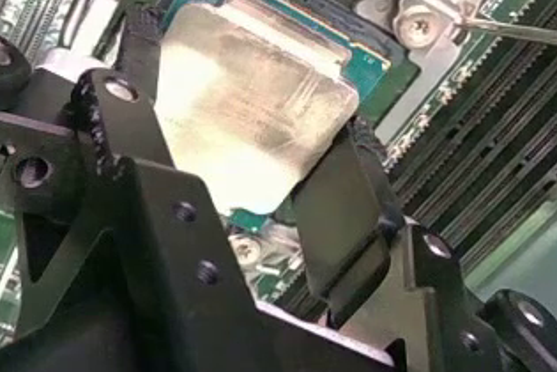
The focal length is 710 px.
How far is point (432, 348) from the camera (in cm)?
8.9
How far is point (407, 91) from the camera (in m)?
0.16
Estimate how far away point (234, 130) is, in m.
0.15
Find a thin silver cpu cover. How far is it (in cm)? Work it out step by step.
Pixel: (255, 93)
Edges: (164, 37), (318, 157)
Apparent span = √((318 − 164)² + (157 − 37)²) = 195 px
Real span ≈ 4.2 cm
Distance from the camera = focal length × real span ÷ apparent span = 710 × 4.2 ÷ 195 = 15.3 cm
